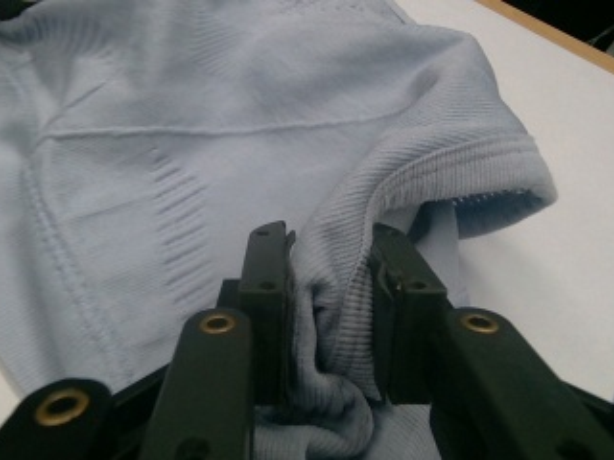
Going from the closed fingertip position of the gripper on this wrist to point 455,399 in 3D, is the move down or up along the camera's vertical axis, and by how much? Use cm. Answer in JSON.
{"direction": "down", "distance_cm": 2.0}

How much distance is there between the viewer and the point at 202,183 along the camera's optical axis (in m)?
0.162

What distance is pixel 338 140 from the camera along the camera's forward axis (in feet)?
0.560

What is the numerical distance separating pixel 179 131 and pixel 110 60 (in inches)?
2.02

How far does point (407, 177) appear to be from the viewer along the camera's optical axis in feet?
0.358

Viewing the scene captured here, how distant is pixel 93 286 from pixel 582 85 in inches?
13.14

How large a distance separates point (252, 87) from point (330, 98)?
35 millimetres

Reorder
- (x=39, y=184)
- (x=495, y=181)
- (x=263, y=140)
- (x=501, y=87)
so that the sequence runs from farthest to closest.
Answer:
(x=501, y=87)
(x=263, y=140)
(x=39, y=184)
(x=495, y=181)

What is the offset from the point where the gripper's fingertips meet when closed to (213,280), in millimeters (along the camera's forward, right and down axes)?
(21, -34, 10)

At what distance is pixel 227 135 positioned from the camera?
6.86 inches

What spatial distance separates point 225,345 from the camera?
0.064 metres

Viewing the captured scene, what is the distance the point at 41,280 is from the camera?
0.113 meters

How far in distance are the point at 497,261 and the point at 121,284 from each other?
146mm

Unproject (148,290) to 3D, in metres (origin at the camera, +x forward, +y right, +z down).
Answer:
(0.122, -0.047, 0.018)

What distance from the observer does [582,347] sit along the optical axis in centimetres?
15.9

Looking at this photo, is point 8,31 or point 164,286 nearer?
point 164,286

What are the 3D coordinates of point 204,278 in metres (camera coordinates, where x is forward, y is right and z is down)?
(0.133, -0.033, 0.016)

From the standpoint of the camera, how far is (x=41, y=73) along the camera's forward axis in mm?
183

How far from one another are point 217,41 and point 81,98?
65 millimetres

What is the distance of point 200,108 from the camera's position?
0.586 feet

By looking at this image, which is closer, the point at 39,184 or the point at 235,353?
the point at 235,353

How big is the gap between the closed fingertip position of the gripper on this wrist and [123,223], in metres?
0.074

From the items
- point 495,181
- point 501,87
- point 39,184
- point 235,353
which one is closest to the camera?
point 235,353

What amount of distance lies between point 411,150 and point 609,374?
118 mm

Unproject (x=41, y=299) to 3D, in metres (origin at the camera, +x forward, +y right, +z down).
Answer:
(0.110, -0.072, 0.019)

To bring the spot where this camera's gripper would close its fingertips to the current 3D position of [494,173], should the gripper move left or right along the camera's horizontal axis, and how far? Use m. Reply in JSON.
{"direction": "right", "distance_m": 0.044}

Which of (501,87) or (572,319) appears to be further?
(501,87)
